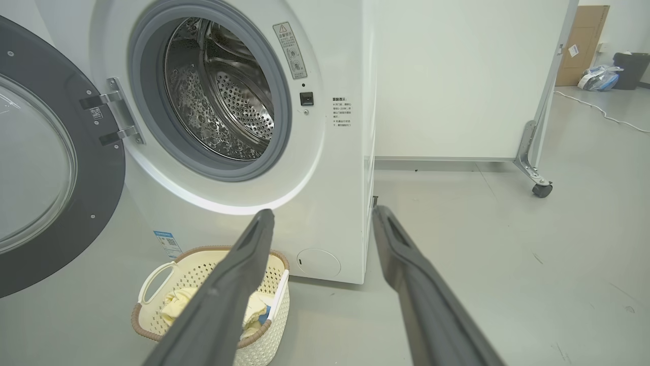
**Question:** What's the distance to pixel (59, 299) from the camera position (cm)? Leave out the unit.
**Answer:** 67.2

**Question:** Checking: how far is pixel (84, 216) from my camera right now (cm)? Leave out the unit.
**Answer:** 46.7

**Question:** Estimate the camera's range to pixel (463, 201). Give it in cm. Leave out the unit.
**Answer:** 89.2

